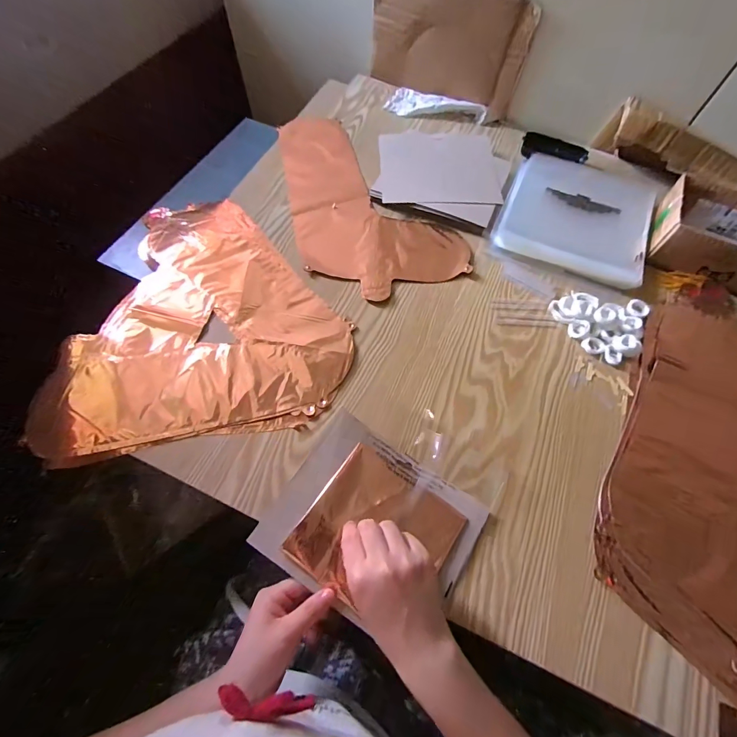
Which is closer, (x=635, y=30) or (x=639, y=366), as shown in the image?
(x=639, y=366)

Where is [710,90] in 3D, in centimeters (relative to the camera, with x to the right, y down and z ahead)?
(53.8, -43.8, 58.3)

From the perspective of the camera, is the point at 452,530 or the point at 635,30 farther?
the point at 635,30

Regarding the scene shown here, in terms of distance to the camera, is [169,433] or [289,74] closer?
[169,433]

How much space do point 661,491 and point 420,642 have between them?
1.067 ft

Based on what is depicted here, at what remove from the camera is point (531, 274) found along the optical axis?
0.560 meters

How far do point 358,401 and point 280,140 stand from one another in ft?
1.739

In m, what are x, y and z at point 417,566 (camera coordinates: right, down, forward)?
(0.040, 0.162, 0.304)

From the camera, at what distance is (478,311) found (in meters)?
0.523

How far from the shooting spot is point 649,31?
0.571 metres

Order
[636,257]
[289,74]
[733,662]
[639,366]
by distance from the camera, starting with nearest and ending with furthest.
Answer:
[733,662] < [639,366] < [636,257] < [289,74]

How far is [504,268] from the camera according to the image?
0.559m

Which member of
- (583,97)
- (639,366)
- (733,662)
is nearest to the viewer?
(733,662)

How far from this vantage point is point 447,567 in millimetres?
375

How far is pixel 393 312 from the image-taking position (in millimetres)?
521

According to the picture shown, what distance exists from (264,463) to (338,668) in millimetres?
260

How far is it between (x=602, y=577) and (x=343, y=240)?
21.00 inches

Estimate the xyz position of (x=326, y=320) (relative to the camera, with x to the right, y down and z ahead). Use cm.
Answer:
(-5.7, -6.5, 50.7)

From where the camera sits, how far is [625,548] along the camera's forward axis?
39.5cm

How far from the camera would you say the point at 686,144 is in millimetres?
605

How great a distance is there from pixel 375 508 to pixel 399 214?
0.453 meters

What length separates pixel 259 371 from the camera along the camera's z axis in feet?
1.528

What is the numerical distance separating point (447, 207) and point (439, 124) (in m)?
0.229
